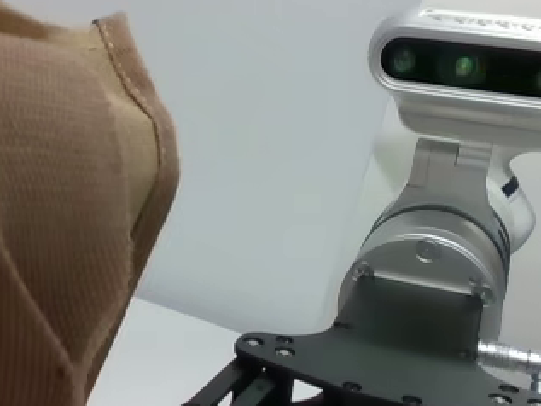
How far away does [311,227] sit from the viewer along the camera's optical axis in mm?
859

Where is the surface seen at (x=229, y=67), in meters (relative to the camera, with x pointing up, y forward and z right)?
(0.111, 0.850, -0.033)

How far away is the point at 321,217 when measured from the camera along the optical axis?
2.813 feet

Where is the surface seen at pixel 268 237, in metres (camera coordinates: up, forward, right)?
(-0.029, 0.864, -0.001)

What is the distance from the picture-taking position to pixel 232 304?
2.866 ft

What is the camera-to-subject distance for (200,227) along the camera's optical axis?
2.850 ft

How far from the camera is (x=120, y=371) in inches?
25.23

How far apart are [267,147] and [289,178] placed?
31mm

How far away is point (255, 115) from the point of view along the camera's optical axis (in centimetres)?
85.3

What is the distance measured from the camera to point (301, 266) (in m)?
0.86

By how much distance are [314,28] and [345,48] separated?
2.9 centimetres

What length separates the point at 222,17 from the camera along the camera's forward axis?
0.85 m

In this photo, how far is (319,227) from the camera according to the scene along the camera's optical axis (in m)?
0.86

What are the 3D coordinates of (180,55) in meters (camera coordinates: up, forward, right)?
(0.122, 0.854, -0.074)
